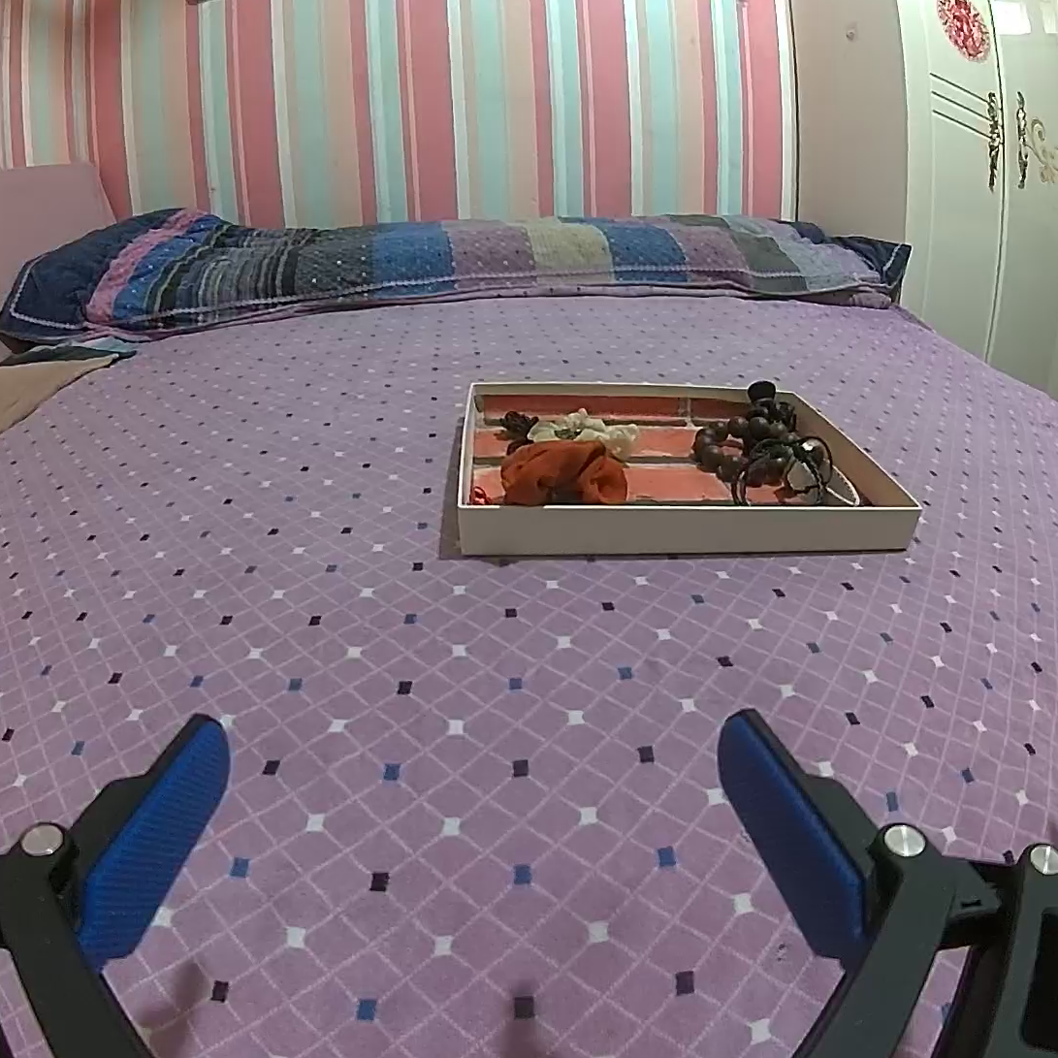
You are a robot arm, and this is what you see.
Is the long patchwork pillow at <164, 272> or the orange scrunchie the nearer one?
(1) the orange scrunchie (2) the long patchwork pillow
(1) the orange scrunchie
How broad is the orange scrunchie?
(1) 0.074 m (2) 0.036 m (3) 0.052 m
(2) 0.036 m
For the log: distance between the orange scrunchie at <541, 474> and the long patchwork pillow at <164, 272>?
(1) 1.245 m (2) 4.618 m (3) 2.397 m
(1) 1.245 m
